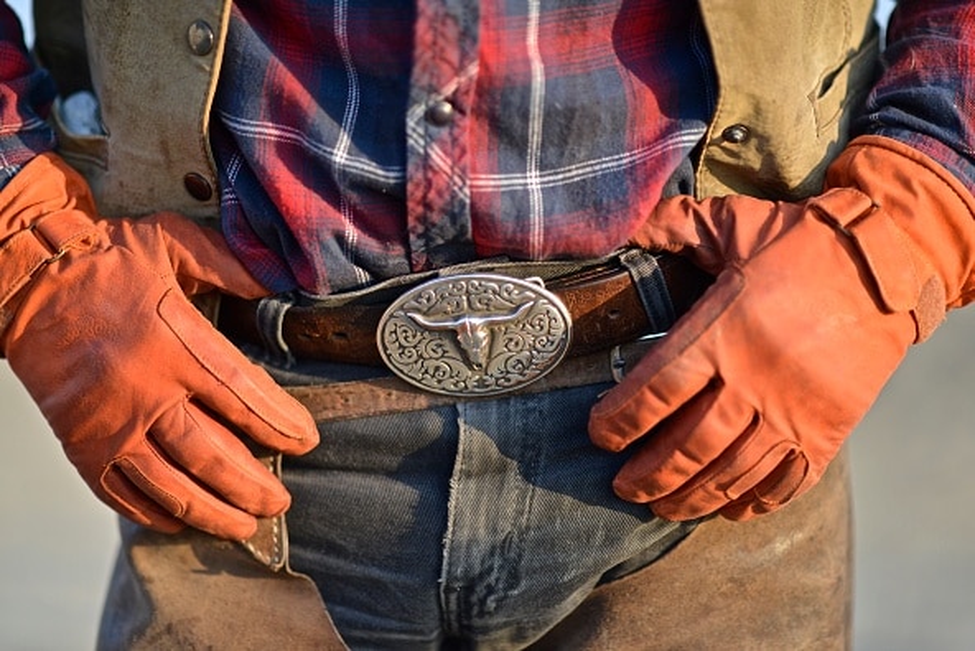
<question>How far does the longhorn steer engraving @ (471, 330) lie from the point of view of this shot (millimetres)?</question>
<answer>Around 972 mm.</answer>
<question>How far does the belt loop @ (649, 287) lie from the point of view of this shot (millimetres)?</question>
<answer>Around 988 mm.</answer>
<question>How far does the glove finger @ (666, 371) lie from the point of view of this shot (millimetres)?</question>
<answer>Around 951 mm.</answer>
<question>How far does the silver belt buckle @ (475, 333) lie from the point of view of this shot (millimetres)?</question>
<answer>Around 973 mm.</answer>
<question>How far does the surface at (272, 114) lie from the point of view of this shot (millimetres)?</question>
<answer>Around 981 mm.</answer>
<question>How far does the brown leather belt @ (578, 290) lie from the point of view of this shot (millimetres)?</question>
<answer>Around 977 mm.</answer>
